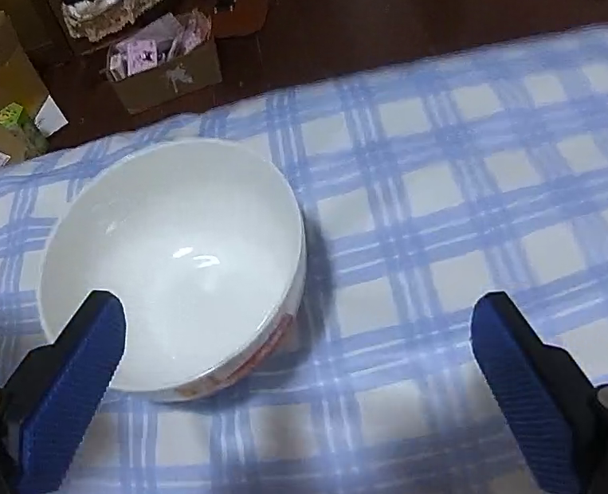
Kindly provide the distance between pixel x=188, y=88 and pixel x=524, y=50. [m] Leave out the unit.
0.823

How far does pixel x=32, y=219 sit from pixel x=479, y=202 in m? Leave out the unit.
0.293

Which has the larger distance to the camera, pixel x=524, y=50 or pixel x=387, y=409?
pixel x=524, y=50

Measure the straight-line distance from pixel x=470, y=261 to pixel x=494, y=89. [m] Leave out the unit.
0.128

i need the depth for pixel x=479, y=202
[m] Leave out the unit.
0.257

